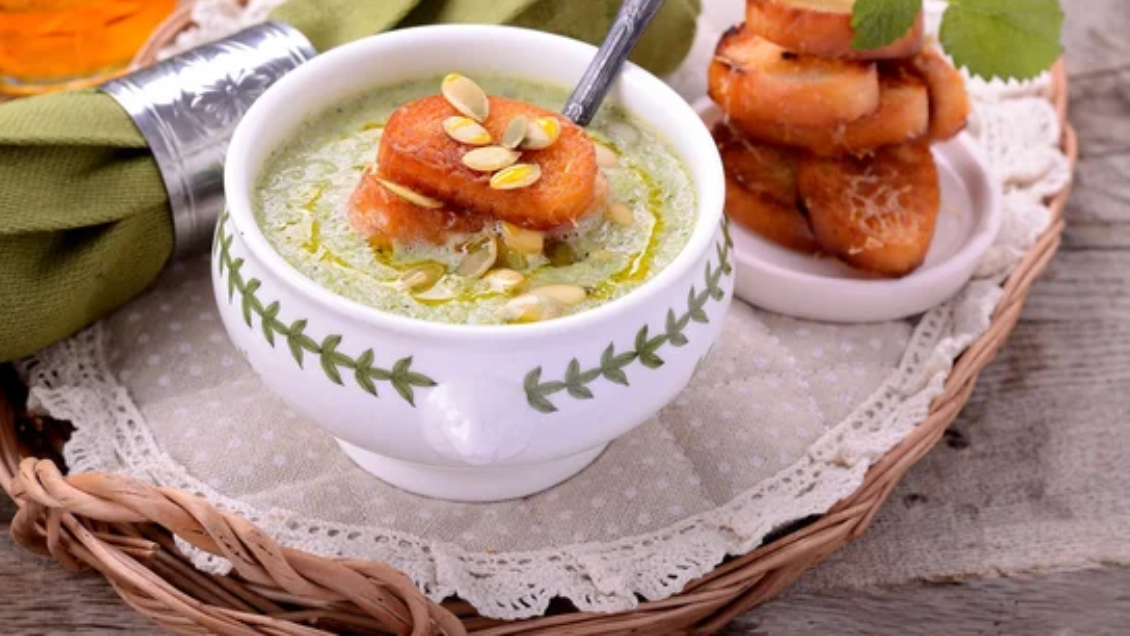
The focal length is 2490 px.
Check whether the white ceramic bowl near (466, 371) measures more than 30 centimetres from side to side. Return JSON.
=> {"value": false}
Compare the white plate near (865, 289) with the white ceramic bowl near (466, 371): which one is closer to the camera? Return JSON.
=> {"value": "white ceramic bowl"}
